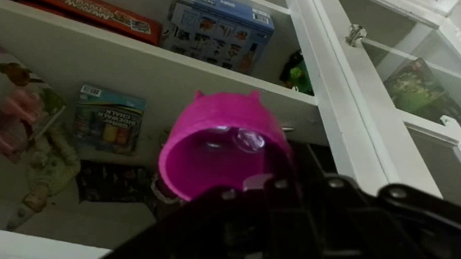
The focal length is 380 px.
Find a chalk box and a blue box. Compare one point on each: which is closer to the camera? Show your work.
Chalk box: at (108, 118), depth ≈ 53.1 cm
Blue box: at (218, 29), depth ≈ 72.6 cm
Compare the depths: 53.1 < 72.6
Answer: chalk box
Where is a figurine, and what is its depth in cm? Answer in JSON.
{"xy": [47, 168], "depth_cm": 55.6}
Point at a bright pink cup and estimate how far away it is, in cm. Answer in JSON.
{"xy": [218, 157], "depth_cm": 19.4}
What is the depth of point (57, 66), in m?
0.51
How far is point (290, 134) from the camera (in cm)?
58.9
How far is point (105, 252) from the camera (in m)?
0.25
